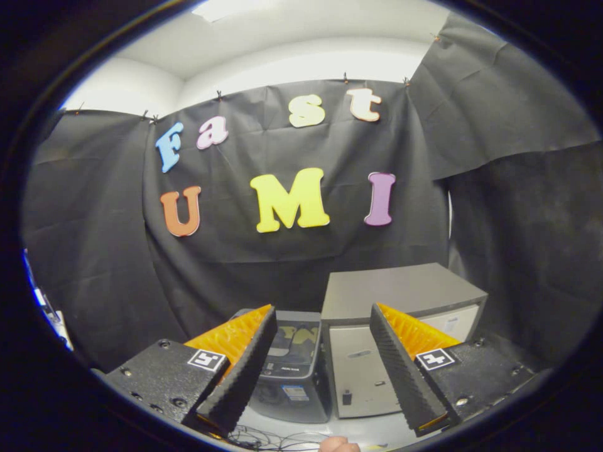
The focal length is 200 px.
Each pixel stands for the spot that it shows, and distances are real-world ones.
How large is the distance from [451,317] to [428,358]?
0.374 m

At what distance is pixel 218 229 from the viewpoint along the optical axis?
1005 millimetres

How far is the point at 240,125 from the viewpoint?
3.152ft

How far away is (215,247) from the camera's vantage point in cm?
101.3

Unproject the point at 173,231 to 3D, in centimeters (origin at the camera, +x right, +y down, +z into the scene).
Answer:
(-77.5, 3.7, 103.9)

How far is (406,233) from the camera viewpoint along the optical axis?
34.10 inches

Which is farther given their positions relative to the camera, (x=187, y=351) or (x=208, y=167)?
(x=208, y=167)

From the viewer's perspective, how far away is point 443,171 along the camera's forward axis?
0.699m

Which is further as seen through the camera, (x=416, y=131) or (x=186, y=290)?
(x=186, y=290)

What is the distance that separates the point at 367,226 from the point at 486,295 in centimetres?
65.8

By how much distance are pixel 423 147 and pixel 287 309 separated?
119.5cm

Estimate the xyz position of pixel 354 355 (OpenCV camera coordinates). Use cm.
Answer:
(10.7, 32.9, 34.8)

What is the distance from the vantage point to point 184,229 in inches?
40.54

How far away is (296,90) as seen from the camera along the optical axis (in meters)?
0.905

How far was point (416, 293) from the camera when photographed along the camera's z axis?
1.288 ft

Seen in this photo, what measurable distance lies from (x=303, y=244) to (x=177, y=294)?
2.952ft

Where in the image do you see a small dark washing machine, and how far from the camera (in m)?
(293, 370), 0.417 m

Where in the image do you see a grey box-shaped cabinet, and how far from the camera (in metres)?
[358,356], 0.347 metres

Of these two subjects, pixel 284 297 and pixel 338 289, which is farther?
pixel 284 297
